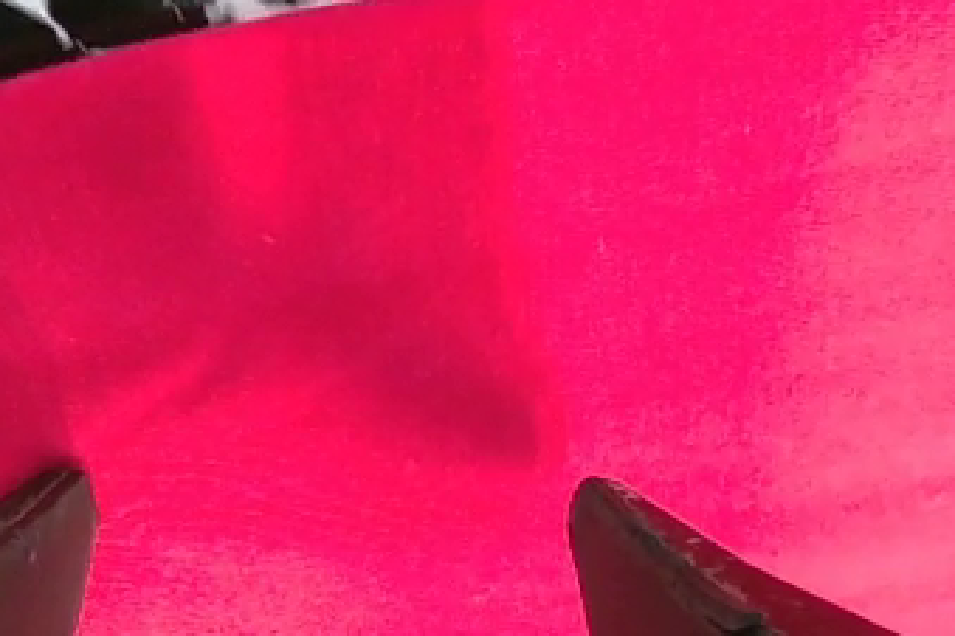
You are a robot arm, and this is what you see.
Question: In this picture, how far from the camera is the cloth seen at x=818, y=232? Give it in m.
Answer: ~0.141 m

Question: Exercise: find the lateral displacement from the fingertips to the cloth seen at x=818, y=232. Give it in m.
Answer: Right by 0.064 m

